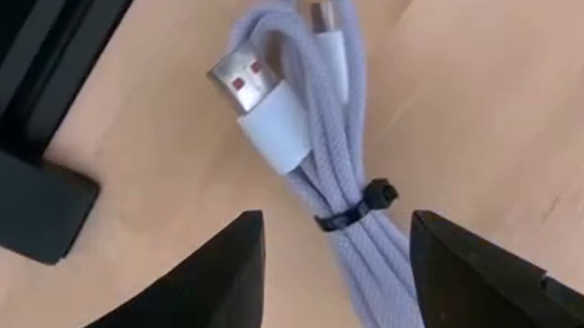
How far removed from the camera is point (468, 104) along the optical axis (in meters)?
0.135

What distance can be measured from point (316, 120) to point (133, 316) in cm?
6.2

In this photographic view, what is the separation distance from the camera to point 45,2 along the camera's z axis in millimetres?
125

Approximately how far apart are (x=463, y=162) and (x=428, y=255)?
0.052 metres

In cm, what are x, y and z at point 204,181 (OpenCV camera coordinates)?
(-2.4, 0.5, 14.3)

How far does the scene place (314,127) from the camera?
4.47 inches

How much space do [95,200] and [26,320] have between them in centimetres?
4.6

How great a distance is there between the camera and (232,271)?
0.249 feet

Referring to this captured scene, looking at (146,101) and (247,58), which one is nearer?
(247,58)

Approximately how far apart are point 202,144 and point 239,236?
54 mm

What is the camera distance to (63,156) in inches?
5.56

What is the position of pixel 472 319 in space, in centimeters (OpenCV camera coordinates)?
(2.7, 2.3, 7.9)

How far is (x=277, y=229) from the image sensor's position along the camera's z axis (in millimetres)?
147

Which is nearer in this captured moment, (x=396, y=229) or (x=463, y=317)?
(x=463, y=317)

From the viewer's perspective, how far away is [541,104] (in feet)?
0.440

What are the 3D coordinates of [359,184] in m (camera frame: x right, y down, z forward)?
(0.016, 0.005, 0.120)

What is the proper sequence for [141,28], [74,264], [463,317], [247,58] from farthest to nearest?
[74,264] > [141,28] > [247,58] > [463,317]

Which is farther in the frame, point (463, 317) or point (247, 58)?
point (247, 58)

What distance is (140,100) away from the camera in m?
0.136

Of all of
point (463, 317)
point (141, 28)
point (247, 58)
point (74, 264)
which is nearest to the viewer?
point (463, 317)

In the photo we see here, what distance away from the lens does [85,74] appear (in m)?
0.133

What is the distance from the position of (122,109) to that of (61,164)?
0.077 ft

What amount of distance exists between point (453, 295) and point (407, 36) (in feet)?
0.230
